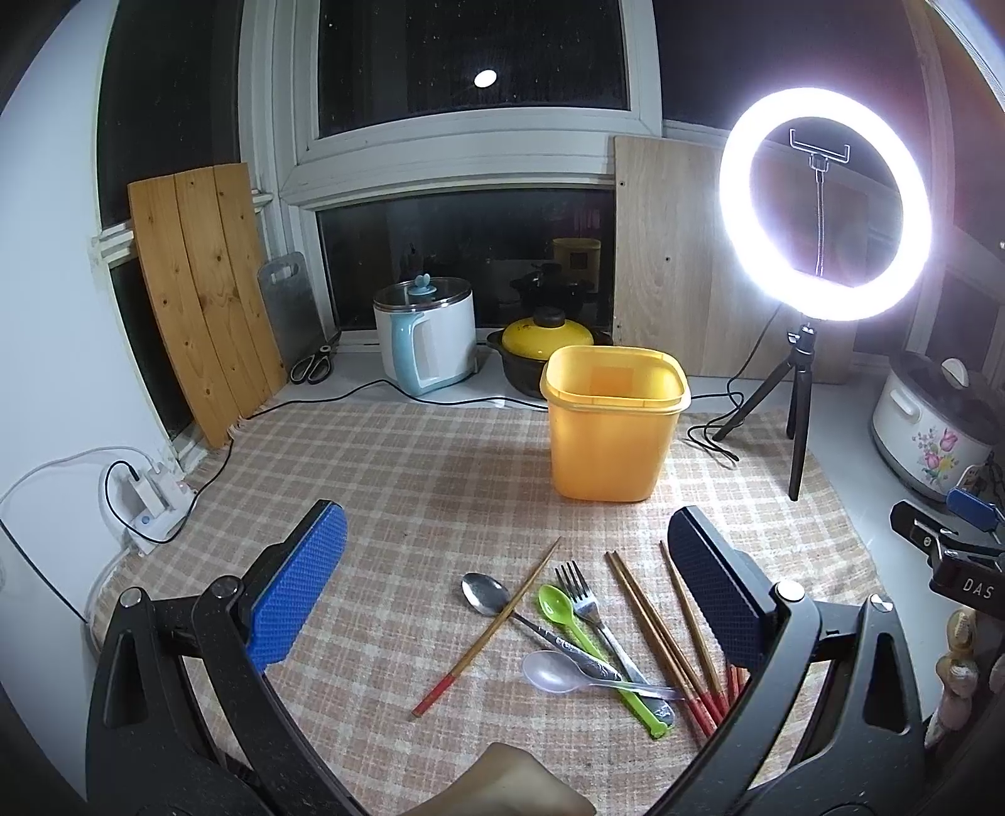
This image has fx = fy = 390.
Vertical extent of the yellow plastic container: 5.5 in
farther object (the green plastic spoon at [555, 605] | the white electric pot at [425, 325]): the white electric pot
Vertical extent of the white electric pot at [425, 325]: 5.9 in
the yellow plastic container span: 6.7 in
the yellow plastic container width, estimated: 4.8 in
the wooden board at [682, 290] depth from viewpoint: 23.1 in
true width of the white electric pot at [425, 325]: 6.2 in
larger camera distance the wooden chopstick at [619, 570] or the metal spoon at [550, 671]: the wooden chopstick
